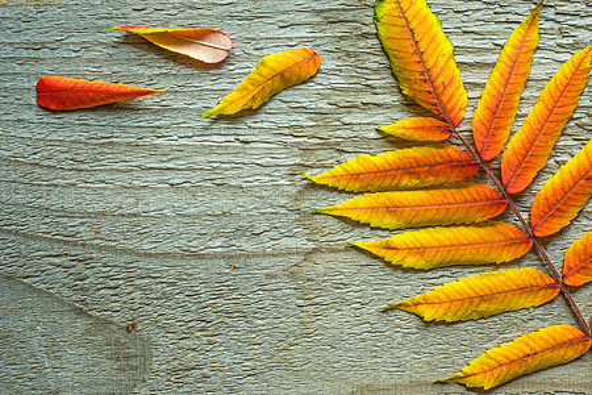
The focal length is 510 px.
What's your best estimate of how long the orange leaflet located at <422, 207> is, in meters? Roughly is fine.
around 0.08 m
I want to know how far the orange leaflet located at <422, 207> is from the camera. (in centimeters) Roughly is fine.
around 22 cm
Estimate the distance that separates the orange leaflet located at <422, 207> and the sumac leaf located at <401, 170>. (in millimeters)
around 18 mm
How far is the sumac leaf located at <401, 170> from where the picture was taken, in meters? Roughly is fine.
around 0.22 m
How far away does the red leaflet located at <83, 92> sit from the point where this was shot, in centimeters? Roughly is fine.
around 23 cm
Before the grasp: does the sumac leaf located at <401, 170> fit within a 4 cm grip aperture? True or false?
true
